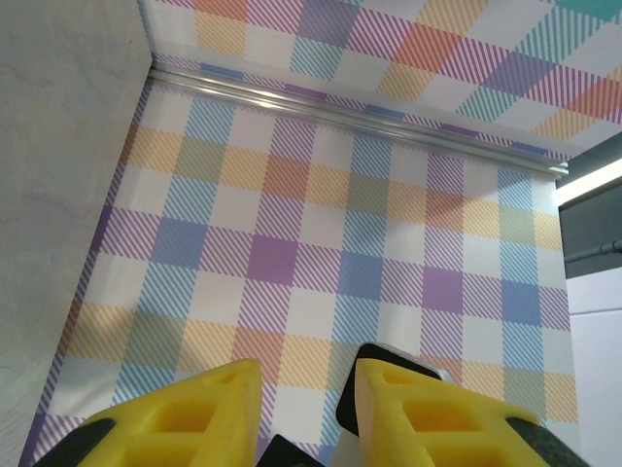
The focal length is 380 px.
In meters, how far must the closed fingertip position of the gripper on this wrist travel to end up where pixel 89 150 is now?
0.553

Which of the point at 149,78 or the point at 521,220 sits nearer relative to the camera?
the point at 149,78

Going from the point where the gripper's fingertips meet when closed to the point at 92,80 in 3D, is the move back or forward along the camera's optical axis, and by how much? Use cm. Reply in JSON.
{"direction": "forward", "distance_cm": 40.5}

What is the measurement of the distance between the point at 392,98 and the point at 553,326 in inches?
23.16

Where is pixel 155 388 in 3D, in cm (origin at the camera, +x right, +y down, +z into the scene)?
(-24.9, 25.4, 62.7)

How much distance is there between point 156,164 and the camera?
2.423 feet

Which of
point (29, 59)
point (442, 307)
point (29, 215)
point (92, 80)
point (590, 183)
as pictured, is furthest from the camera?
point (590, 183)

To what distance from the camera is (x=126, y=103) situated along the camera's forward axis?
0.631m

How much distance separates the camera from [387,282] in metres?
0.760

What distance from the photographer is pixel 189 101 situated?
2.588 ft

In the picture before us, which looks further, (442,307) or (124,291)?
(442,307)

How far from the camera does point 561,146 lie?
844 mm

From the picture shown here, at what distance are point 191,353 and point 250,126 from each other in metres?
0.461

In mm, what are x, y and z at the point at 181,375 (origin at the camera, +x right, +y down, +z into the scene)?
(-209, 236, 641)

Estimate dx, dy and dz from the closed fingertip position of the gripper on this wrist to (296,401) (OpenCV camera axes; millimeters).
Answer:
(-16, 255, 571)

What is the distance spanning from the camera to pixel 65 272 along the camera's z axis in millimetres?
530

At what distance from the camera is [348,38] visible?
2.133 feet

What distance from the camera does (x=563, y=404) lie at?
2.480 feet

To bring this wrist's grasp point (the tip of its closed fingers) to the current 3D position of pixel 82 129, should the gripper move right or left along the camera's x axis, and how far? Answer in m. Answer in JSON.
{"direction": "left", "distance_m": 0.294}

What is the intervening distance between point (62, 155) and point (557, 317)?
94.8cm

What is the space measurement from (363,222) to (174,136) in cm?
42.0

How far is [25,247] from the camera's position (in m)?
0.421

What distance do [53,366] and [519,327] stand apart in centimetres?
86.7

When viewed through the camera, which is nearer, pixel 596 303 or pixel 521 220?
pixel 521 220

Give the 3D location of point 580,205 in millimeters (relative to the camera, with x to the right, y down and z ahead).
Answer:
(1818, -191, 2495)

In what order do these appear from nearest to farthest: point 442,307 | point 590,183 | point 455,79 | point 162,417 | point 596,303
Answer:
point 162,417 → point 455,79 → point 442,307 → point 596,303 → point 590,183

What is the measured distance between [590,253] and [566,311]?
1931mm
